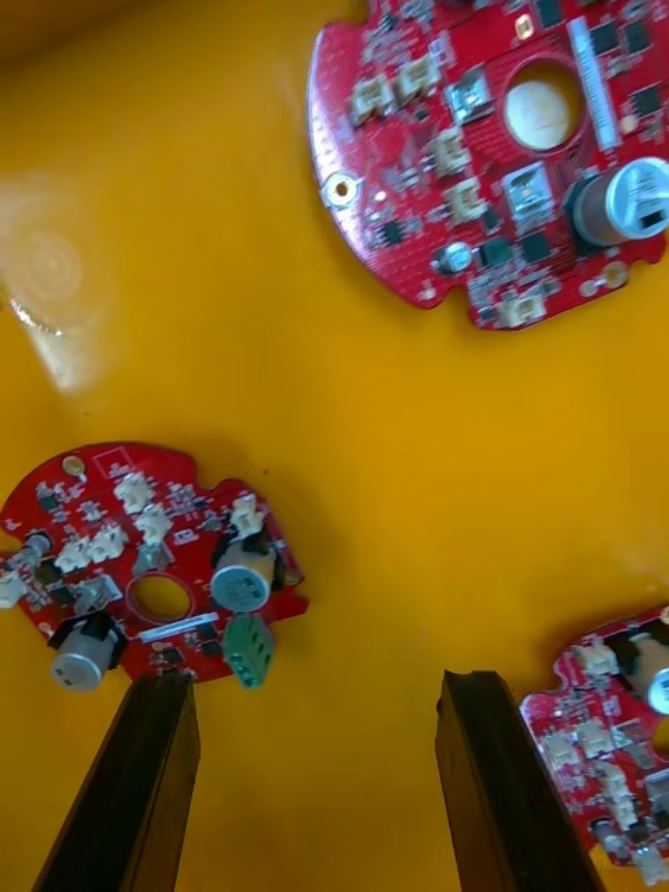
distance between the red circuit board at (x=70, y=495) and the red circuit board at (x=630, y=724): 17.8 cm
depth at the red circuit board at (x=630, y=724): 16.2 cm
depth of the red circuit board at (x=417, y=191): 12.6 cm
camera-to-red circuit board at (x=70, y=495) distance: 15.4 cm
